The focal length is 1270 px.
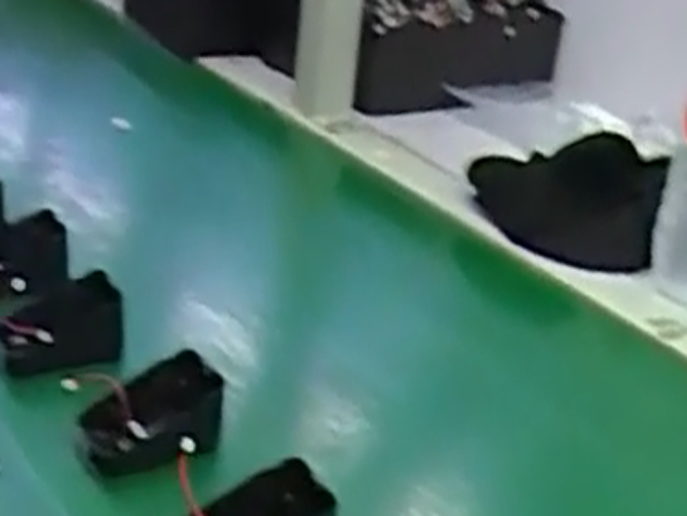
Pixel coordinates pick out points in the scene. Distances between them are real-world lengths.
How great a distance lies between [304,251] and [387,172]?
25.0 centimetres

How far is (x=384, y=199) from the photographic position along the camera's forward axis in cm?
110.0

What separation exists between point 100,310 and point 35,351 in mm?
40

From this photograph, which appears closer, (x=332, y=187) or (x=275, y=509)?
(x=275, y=509)

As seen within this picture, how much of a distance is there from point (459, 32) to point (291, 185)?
213 millimetres

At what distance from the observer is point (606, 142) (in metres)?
0.990

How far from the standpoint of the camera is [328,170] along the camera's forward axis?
1.132 m

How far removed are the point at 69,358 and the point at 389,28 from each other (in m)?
0.568

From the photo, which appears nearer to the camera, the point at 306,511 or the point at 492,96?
the point at 306,511

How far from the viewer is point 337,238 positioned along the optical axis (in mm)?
1210

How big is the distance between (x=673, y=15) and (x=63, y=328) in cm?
76.1

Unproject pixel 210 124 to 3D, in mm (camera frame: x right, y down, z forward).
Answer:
(-126, -127, 1202)

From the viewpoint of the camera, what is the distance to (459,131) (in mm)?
1142

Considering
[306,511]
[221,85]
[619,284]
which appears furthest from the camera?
[221,85]

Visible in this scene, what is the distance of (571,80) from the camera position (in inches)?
50.68

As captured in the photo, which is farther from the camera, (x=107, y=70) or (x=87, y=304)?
(x=107, y=70)

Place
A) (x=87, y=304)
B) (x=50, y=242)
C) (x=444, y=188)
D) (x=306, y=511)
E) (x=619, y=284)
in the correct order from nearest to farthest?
(x=306, y=511) < (x=87, y=304) < (x=50, y=242) < (x=619, y=284) < (x=444, y=188)

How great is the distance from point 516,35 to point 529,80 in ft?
0.173

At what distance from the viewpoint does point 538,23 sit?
50.45 inches

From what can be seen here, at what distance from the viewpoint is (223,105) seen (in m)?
1.161

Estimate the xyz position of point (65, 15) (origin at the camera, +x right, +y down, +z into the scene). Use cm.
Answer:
(-30.1, -26.2, 135.6)

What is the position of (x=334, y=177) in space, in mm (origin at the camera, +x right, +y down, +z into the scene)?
(-8, -71, 1129)

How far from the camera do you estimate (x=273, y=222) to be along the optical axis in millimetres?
1259
